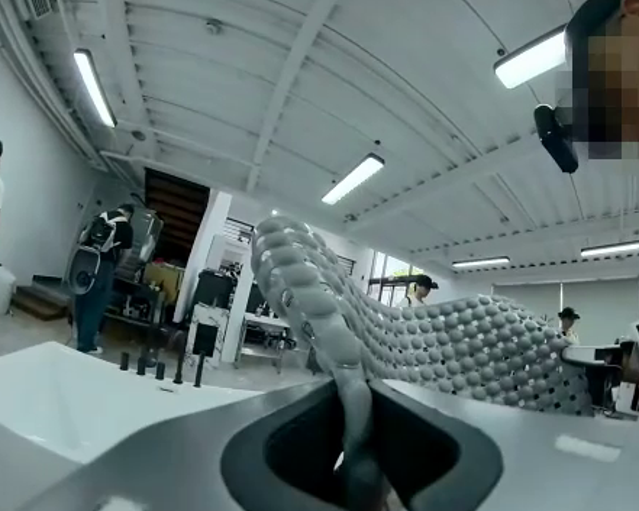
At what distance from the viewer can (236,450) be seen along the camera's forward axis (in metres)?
0.063

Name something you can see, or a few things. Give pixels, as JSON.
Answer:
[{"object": "mat", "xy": [331, 319]}]

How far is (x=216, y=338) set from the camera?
116.94 inches

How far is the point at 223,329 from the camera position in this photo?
9.997 ft

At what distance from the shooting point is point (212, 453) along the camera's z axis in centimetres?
6.0

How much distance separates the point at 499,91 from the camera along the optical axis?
1.635 meters

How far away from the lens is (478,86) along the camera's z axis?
172.7 centimetres
